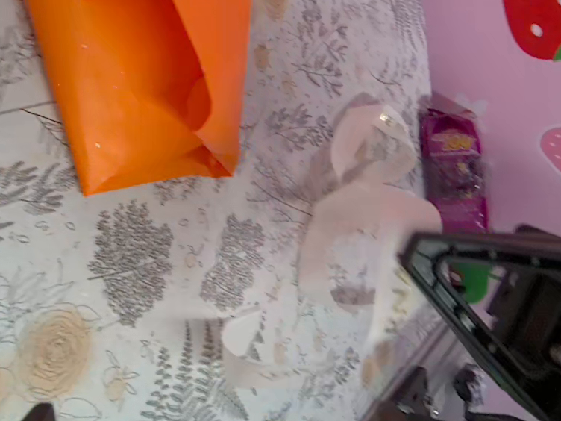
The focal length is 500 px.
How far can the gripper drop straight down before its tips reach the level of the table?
0.153 m
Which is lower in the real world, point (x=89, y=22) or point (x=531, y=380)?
point (x=89, y=22)
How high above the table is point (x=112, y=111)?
0.021 m
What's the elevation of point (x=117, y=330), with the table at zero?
0.000 m
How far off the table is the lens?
0.218 m
